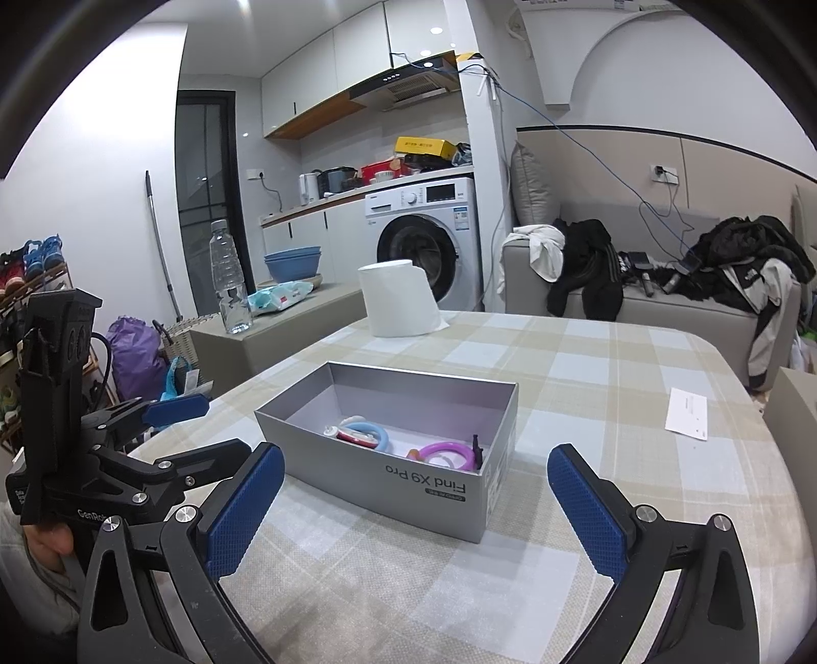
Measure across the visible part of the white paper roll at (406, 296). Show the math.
Actual size ≈ 11.6 cm
Edge pixels: (366, 305), (431, 292)
Size in pixels = √((431 − 366)² + (305 − 292)²) = 66 px
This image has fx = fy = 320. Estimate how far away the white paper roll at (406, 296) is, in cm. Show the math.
Depth = focal length × actual size ÷ size in pixels = 320 × 11.6 ÷ 66 = 56.2 cm
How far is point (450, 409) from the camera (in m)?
0.254
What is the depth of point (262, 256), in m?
2.181
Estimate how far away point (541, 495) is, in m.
0.196
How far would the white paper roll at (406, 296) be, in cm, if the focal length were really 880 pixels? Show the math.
Depth = focal length × actual size ÷ size in pixels = 880 × 11.6 ÷ 66 = 154.7 cm
